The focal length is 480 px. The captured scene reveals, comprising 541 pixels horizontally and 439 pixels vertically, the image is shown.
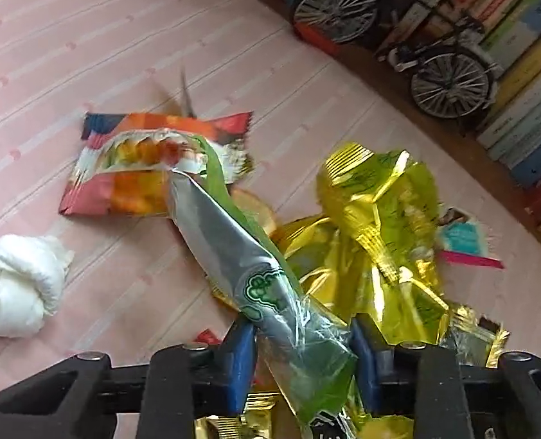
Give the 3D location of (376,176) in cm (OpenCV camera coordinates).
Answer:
(4.6, -1.9, 20.5)

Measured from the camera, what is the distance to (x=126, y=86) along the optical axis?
25.0 centimetres

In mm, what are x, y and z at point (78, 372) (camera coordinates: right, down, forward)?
(-39, 30, 87)

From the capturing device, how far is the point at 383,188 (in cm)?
20.2

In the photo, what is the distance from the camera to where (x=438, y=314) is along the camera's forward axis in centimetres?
22.7

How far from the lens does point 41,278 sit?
0.160 metres

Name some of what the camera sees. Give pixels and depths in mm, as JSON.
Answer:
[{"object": "white tissue ball", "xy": [2, 287], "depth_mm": 152}]

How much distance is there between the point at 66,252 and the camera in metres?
0.193

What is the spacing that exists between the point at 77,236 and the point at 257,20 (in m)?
0.215

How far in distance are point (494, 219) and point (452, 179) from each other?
1.82 inches

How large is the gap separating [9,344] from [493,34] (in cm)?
37.3

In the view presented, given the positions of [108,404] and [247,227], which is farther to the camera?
[247,227]

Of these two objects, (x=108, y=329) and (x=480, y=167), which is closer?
(x=108, y=329)

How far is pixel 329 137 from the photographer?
301 mm

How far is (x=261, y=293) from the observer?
136mm

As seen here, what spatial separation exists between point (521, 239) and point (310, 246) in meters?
0.230

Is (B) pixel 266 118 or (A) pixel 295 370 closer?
(A) pixel 295 370

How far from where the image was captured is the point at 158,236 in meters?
0.217
